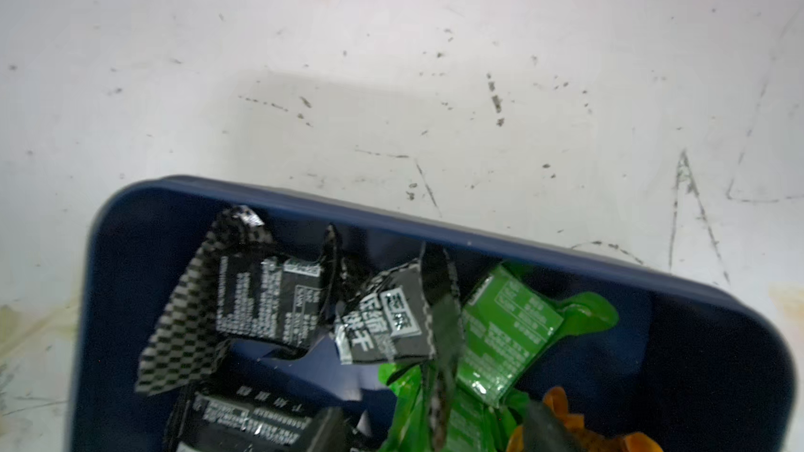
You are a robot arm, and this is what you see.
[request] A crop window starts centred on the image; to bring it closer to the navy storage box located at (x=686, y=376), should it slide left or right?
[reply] right
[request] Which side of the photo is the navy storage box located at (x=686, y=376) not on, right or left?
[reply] left
